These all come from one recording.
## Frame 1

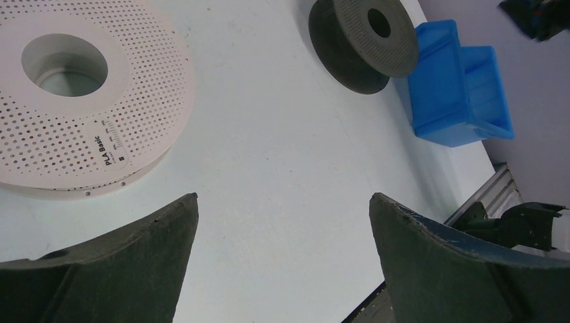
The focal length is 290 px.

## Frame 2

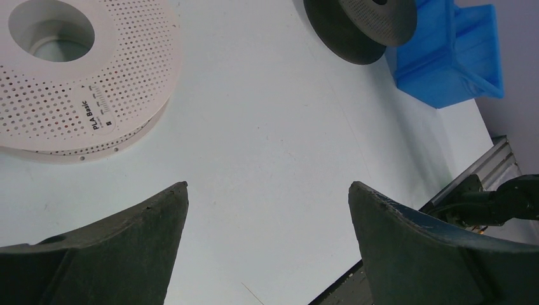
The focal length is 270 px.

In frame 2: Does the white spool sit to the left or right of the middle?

left

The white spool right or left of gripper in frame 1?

left

